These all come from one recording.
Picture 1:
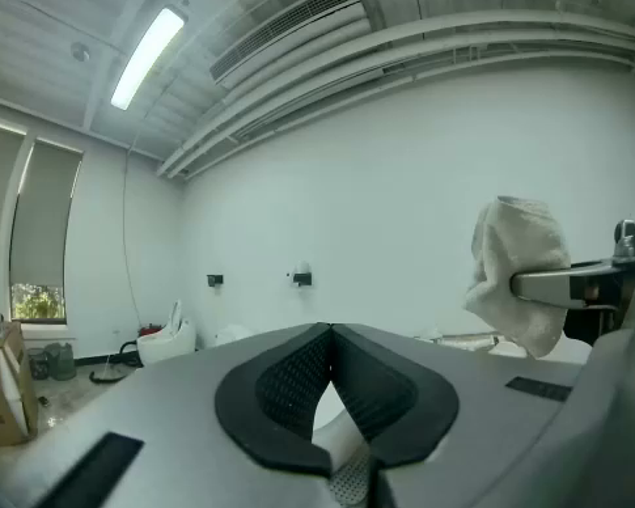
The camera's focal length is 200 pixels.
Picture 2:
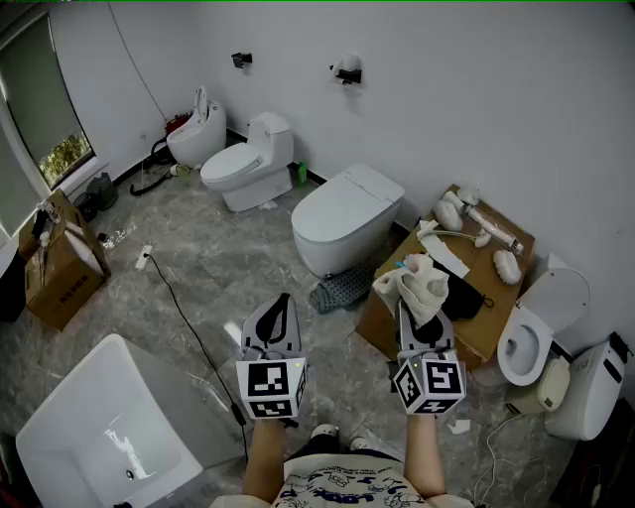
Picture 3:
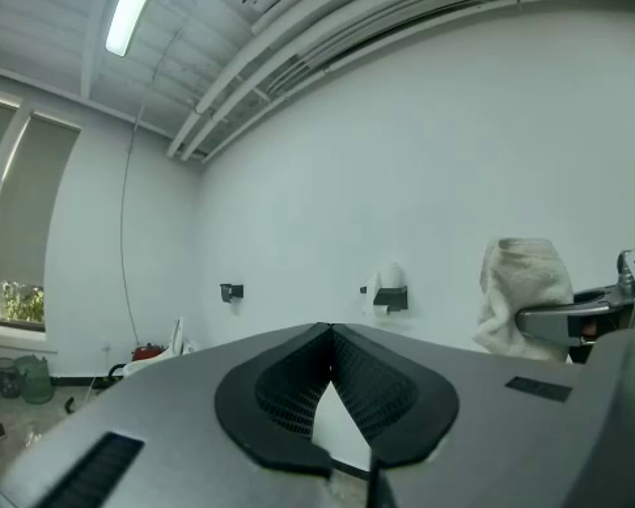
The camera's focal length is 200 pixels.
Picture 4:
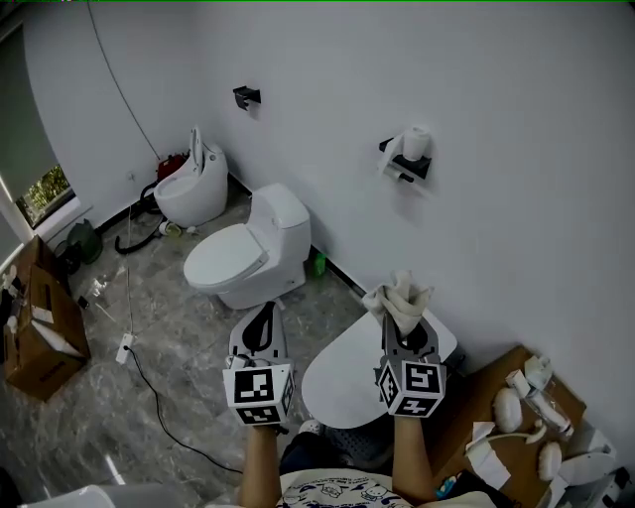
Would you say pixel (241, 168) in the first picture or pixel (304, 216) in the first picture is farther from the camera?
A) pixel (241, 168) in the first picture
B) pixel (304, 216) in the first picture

A

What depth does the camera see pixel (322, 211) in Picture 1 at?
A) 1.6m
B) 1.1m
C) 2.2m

A

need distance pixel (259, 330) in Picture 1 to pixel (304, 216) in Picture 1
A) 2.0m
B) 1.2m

B

